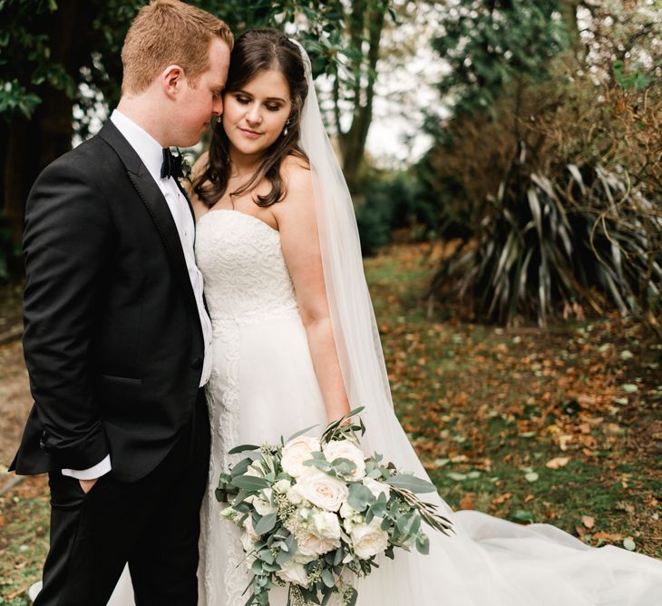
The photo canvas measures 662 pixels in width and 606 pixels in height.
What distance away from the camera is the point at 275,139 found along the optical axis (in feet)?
8.39

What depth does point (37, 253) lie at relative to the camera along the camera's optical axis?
5.89ft

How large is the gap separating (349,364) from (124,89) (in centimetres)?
129

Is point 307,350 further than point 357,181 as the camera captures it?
No

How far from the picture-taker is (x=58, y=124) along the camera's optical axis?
888 centimetres

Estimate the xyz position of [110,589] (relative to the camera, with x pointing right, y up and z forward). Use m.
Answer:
(-0.74, -0.96, 2.12)

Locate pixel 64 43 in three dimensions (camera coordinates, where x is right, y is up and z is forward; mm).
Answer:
(-3210, 3133, 7637)

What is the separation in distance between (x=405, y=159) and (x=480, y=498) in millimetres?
10043

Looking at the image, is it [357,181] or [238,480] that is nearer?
[238,480]

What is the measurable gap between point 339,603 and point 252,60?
203 cm

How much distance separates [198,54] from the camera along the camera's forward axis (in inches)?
84.0

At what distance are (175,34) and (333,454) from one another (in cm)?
146

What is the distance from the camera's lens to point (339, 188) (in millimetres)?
2555

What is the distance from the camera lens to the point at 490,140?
7871mm

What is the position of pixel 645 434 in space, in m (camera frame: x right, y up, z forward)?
(2.13, -0.90, 4.30)

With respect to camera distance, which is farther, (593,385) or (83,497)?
(593,385)

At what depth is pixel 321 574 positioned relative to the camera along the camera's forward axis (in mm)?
1988

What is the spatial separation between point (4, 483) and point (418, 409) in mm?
3309

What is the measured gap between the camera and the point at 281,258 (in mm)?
2508

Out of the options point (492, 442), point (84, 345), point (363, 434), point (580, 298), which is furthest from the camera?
point (580, 298)

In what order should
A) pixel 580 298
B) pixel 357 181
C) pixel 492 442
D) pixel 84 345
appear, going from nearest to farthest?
1. pixel 84 345
2. pixel 492 442
3. pixel 580 298
4. pixel 357 181

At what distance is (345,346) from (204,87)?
43.1 inches

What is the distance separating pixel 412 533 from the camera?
1910 millimetres
